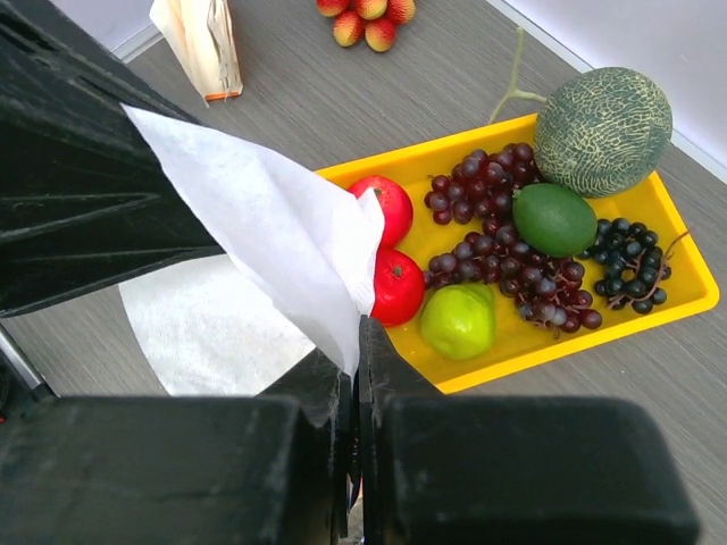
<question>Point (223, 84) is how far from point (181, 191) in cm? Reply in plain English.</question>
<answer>Estimated: 49.8cm.</answer>
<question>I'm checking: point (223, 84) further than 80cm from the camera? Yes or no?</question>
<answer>no</answer>
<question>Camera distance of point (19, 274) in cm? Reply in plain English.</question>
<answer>I'd say 10.7cm.</answer>
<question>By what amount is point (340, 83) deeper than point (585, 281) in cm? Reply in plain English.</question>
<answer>That's about 7.4cm.</answer>
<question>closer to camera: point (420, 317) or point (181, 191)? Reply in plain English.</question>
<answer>Point (181, 191) is in front.</answer>
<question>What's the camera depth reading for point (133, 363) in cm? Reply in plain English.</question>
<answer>45.9cm from the camera.</answer>
